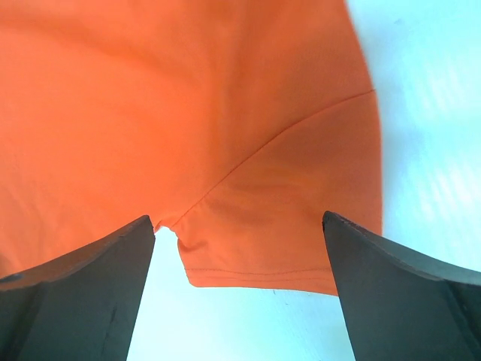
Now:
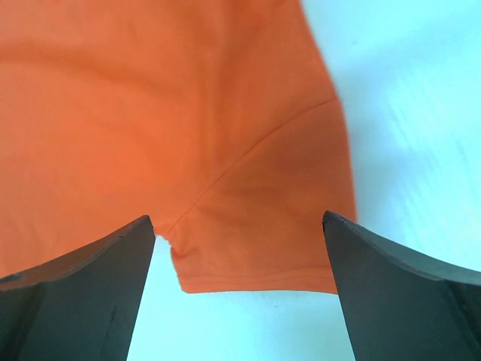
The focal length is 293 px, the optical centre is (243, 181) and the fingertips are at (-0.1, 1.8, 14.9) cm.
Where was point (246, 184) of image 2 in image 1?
[259, 180]
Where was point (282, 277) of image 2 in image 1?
[295, 277]
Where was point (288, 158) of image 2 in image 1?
[309, 155]
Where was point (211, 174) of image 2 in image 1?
[222, 167]
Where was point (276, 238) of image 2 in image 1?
[292, 238]
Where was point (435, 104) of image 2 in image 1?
out of view
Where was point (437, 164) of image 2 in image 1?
out of view
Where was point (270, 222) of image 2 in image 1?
[285, 222]
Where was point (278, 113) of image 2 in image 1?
[300, 104]
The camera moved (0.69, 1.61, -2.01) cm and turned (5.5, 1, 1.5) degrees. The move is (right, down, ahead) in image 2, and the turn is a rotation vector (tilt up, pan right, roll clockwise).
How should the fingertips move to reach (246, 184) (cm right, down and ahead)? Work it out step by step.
Match in image 1: (259, 180)
Lens distortion: small
Without the rotation = (259, 180) rotated by (-5.5, -1, -1.5) degrees = (254, 208)
Shift in y = 208 - 184 = 24 px
Pixels from centre = 208 - 181 = 27 px
Depth = (focal length × move down - pixels from centre × move ahead) / shift = (293 × 1.61 - 27 × (-2.01)) / 24 = (471.73 - (-54.27)) / 24 = 526 / 24 = 21.9 cm
Right of the camera = (x - centre x) × depth / focal length = (246 - 243) × 21.9 / 293 = 0.2 cm
Down from the camera = (y - centre y) × depth / focal length = (184 - 181) × 21.9 / 293 = 0.2 cm
From the fingertips = (right, down, depth) - fingertips = (0.2, 0.2, 21.9) - (-0.1, 1.8, 14.9) = (0.3, -1.6, 7.0) cm
Would the fingertips close on that exact spot? no
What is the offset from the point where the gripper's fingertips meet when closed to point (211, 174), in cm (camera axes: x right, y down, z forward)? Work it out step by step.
Match in image 1: (222, 167)
Lens distortion: small
Without the rotation = (222, 167) rotated by (-5.5, -1, -1.5) degrees = (217, 196)
Shift in y = 196 - 174 = 22 px
Pixels from centre = 196 - 181 = 15 px
Depth = (focal length × move down - pixels from centre × move ahead) / shift = (293 × 1.61 - 15 × (-2.01)) / 22 = (471.73 - (-30.15)) / 22 = 501.88 / 22 = 22.8 cm
Right of the camera = (x - centre x) × depth / focal length = (211 - 243) × 22.8 / 293 = -2.5 cm
Down from the camera = (y - centre y) × depth / focal length = (174 - 181) × 22.8 / 293 = -0.5 cm
From the fingertips = (right, down, depth) - fingertips = (-2.5, -0.5, 22.8) - (-0.1, 1.8, 14.9) = (-2.4, -2.3, 7.9) cm
Would the fingertips close on that exact spot? no
